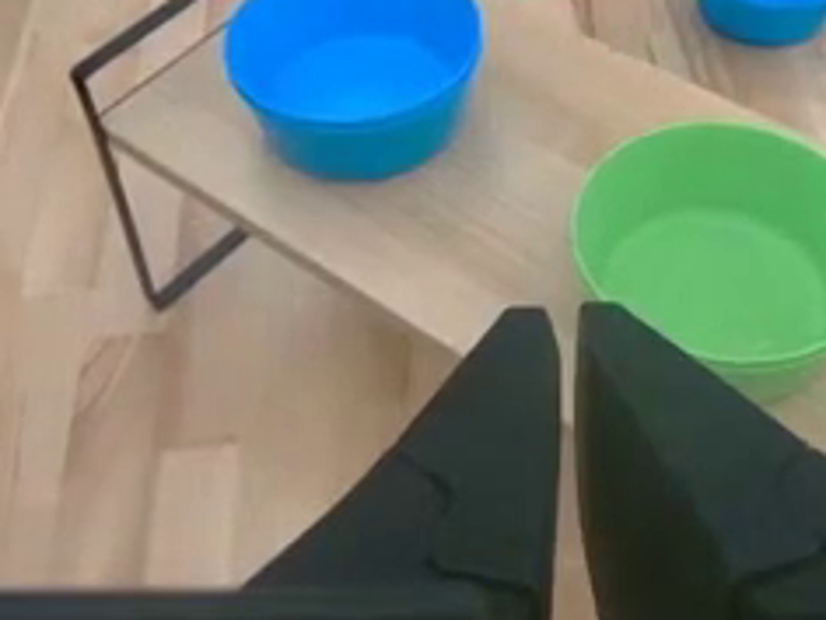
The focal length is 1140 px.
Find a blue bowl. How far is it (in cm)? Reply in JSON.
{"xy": [355, 33], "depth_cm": 58.4}
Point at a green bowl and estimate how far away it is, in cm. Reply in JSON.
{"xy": [729, 239], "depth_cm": 47.5}
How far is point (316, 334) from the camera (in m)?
0.650
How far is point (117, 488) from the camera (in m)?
0.586
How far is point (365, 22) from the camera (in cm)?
58.3
